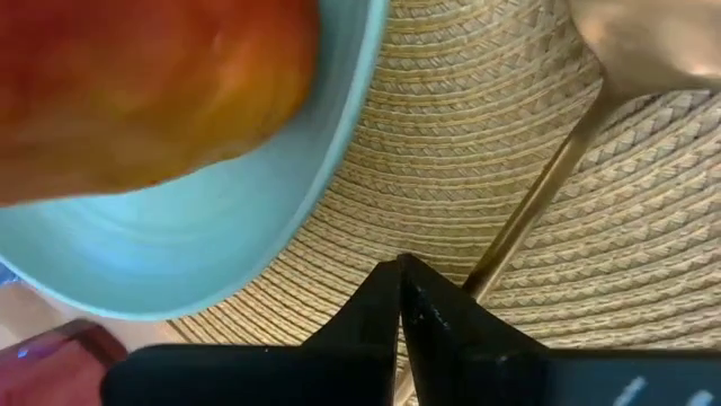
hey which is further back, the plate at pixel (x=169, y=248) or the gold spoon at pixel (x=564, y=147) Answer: The plate
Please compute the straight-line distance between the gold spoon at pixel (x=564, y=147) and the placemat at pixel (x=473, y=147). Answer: 1.9 centimetres
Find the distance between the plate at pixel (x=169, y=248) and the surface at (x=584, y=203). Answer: 12.9 centimetres
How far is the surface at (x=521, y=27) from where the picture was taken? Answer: 7.8 centimetres
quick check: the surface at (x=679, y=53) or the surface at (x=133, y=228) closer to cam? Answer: The surface at (x=679, y=53)
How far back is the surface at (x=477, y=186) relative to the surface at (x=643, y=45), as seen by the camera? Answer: 2.3 centimetres
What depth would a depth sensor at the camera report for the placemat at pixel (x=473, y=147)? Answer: 8.7 centimetres
